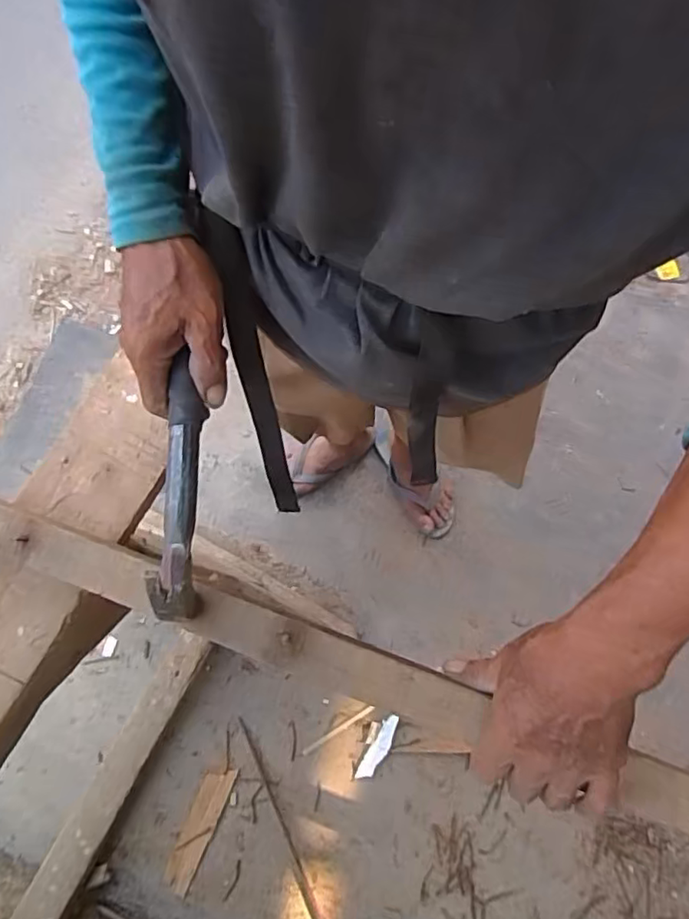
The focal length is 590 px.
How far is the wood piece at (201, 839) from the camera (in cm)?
113.2
